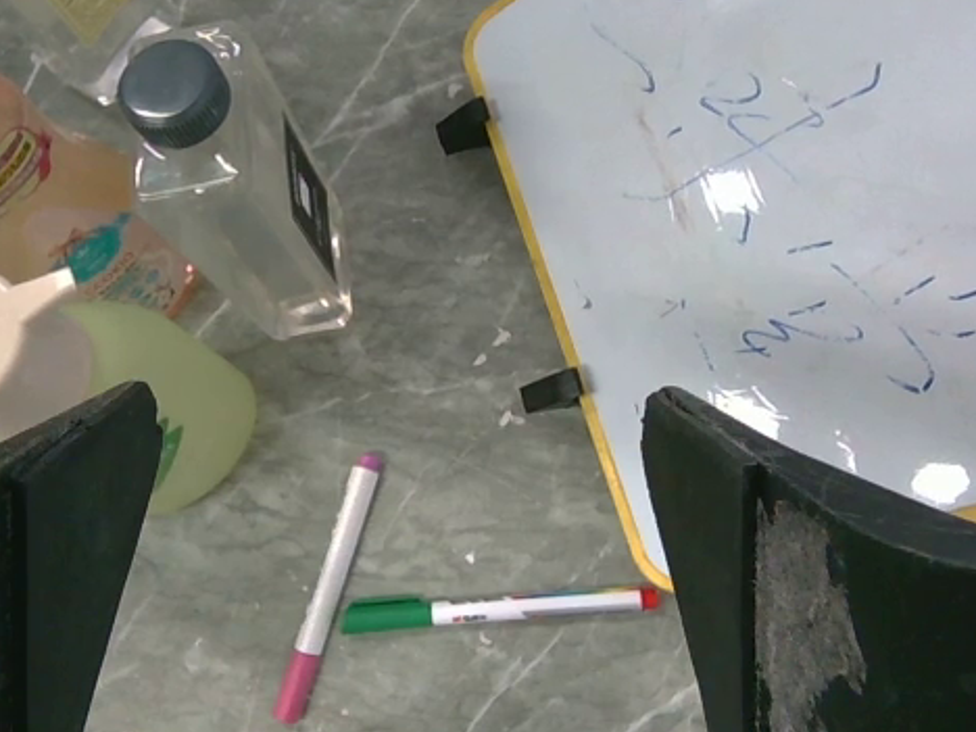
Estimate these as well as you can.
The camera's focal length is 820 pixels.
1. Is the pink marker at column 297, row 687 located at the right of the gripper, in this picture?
no
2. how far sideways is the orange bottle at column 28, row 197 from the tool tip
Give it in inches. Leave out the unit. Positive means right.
-5.8
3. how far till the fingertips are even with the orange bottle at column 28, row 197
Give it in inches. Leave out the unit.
5.6
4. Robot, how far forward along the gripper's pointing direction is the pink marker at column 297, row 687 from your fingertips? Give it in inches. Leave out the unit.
0.6
